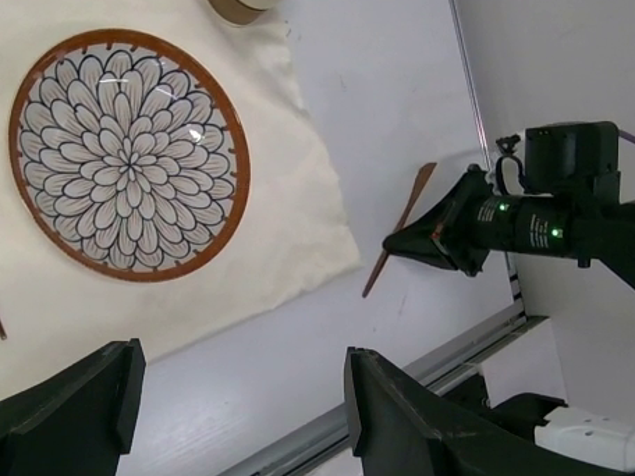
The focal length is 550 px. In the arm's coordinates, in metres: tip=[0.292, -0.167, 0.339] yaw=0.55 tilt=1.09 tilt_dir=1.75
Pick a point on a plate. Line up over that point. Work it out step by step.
Plate: pixel (130, 155)
Spot straight below the gripper: (16, 346)
Gap right in the image: about 0.081 m
Gap up in the image: about 0.163 m
Image right, in the arm's axes = (cos(yaw), sin(yaw)) = (cos(0.55), sin(0.55)) = (0.853, 0.523)
Image up, in the arm's axes = (-sin(yaw), cos(yaw)) = (-0.523, 0.853)
Move = gap right * image right + gap up * image up = 0.081 * (0.853, 0.523) + 0.163 * (-0.523, 0.853) = (-0.016, 0.181) m
Target = tip + move = (0.292, -0.167) + (-0.016, 0.181) = (0.276, 0.014) m
Length of the move = sqrt((-0.016)^2 + 0.181^2) = 0.182 m
Already lined up (within 0.02 m)? 0.182 >= 0.02, so no
